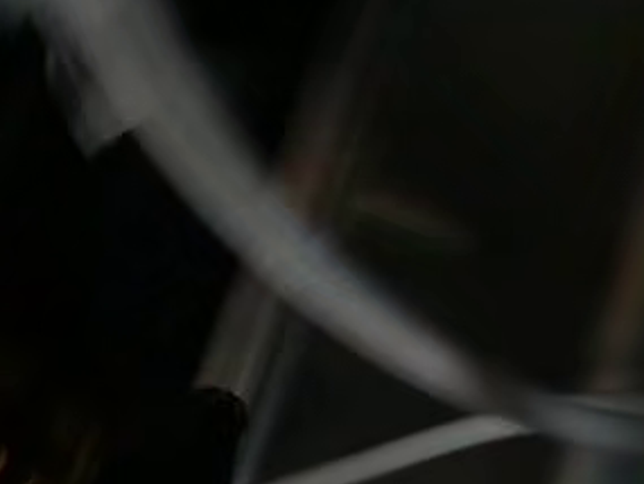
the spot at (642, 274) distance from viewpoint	366 millimeters
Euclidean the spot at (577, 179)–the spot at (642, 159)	31 millimeters
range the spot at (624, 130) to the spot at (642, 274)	62 millimeters
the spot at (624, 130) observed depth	378 millimeters
